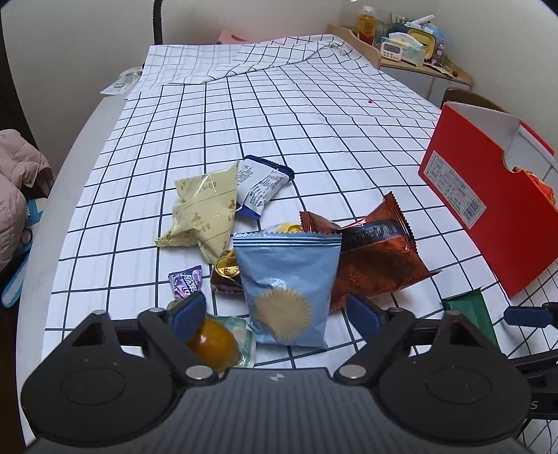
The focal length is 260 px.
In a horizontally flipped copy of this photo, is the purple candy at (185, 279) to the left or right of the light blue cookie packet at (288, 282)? Right.
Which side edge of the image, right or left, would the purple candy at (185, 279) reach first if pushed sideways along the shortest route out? Left.
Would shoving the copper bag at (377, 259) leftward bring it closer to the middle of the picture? Yes.
